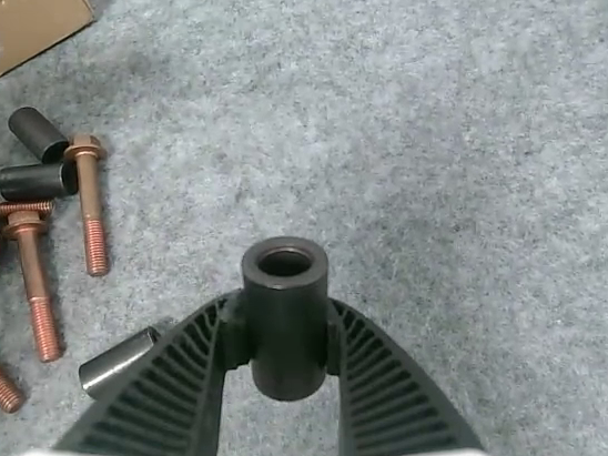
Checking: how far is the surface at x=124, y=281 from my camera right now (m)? The depth is 0.247 m.
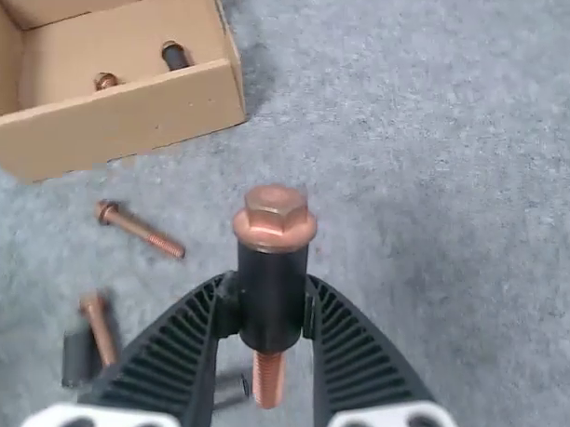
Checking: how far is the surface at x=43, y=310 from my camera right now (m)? The depth is 0.295 m.
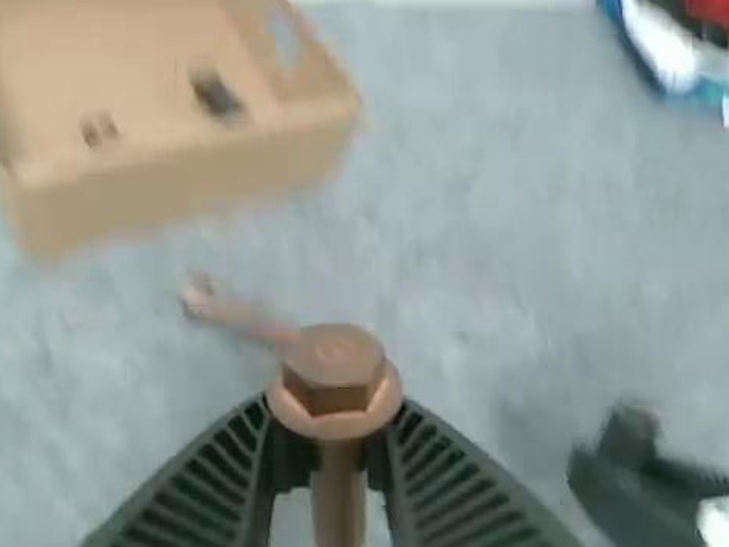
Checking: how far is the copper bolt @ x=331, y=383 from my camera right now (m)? The depth is 0.110 m.
